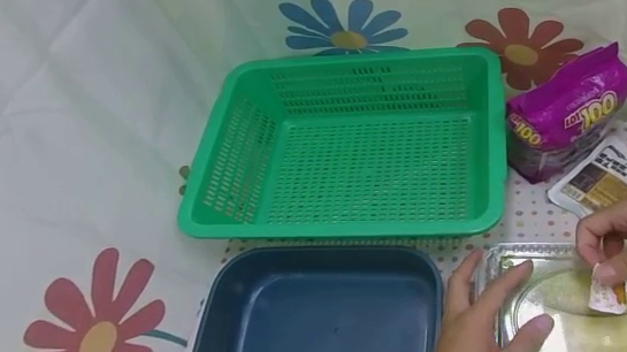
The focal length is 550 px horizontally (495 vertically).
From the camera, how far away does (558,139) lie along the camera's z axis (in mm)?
518

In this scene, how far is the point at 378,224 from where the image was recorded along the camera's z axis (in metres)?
0.67

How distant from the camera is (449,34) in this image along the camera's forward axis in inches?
24.15

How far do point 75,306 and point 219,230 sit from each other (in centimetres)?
17.5

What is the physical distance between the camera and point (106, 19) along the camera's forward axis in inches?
21.28

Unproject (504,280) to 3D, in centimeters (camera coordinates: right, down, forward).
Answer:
(16.6, 10.3, 46.5)

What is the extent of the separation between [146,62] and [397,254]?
35.5 centimetres

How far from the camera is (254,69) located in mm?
746

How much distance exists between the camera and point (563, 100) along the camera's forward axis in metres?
0.51

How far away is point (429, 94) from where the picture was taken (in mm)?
708

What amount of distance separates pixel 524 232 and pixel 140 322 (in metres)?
0.42

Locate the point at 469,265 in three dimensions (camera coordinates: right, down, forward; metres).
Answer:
(0.148, 0.096, 0.512)

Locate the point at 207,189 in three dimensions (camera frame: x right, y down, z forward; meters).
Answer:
(-0.116, 0.016, 0.678)

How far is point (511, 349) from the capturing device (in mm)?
436

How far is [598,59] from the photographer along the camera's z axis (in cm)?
50.1

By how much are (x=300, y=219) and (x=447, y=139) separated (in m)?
0.22
